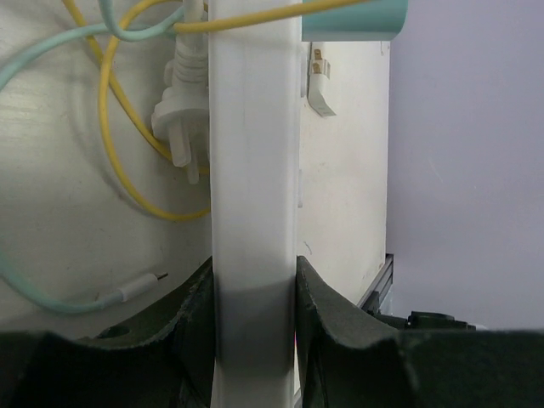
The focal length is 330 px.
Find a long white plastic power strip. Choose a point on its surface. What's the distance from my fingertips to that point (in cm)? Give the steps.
Where the fingertips would meet: at (259, 261), depth ~ 14.8 cm
Long white plastic power strip: at (253, 170), depth ~ 11.0 cm
Ahead = object depth - fingertip depth = 11.0 - 14.8 = -3.8 cm
Right of the fingertips ~ 0.0 cm
Down from the fingertips ~ -3.6 cm
Straight-line distance = sqrt(ahead**2 + right**2 + down**2) = sqrt((-3.8)**2 + 0.0**2 + (-3.6)**2) = 5.2 cm
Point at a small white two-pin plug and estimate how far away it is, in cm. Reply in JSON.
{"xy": [180, 115], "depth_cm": 13.5}
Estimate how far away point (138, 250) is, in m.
0.145
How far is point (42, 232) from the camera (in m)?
0.110
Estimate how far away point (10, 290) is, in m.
0.103
